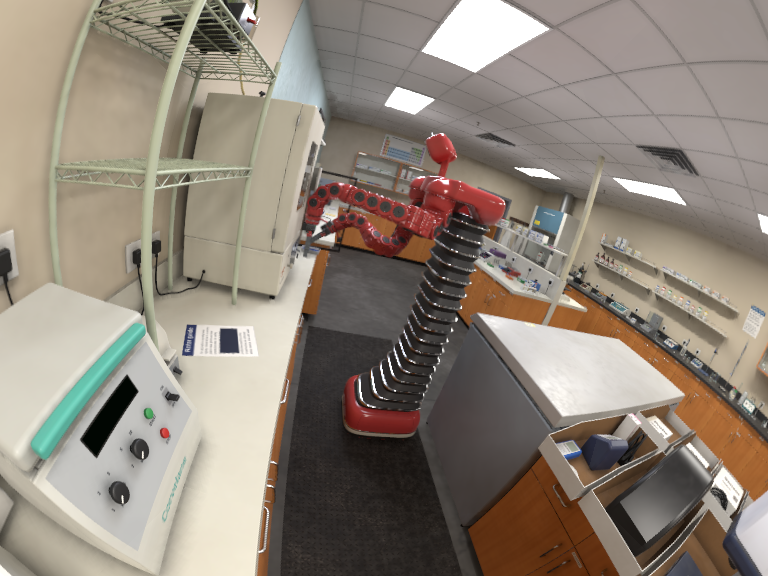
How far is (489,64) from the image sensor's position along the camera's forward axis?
1.676m

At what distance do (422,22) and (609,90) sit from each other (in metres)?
1.341

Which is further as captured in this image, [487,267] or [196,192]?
[487,267]

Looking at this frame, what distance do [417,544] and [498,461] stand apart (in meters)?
0.634

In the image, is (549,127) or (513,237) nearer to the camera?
(549,127)

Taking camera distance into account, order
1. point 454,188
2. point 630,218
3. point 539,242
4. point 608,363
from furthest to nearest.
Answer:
point 630,218
point 539,242
point 608,363
point 454,188

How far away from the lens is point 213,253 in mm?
915

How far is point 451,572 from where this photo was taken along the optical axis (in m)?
0.972

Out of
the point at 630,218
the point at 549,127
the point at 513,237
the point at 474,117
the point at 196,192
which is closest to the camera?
the point at 196,192

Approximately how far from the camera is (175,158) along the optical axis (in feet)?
2.217

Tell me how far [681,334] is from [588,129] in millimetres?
3562

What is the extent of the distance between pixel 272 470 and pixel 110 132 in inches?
48.11

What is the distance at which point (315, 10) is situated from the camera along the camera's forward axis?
1.381 metres

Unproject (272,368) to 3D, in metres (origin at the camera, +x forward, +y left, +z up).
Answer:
(0.691, 0.283, -0.204)

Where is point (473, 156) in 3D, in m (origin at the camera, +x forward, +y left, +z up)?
(5.987, -2.023, 2.972)

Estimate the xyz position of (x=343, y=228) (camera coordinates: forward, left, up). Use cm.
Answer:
(162.8, 22.9, 33.6)

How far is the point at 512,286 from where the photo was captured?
3.098 meters

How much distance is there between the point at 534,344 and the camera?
1.508 m

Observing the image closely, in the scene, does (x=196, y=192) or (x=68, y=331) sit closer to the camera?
(x=68, y=331)

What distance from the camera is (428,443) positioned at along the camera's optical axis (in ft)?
6.179

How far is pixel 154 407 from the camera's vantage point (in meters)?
0.304

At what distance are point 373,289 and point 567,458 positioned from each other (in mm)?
3790

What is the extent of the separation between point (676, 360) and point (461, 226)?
12.960 ft
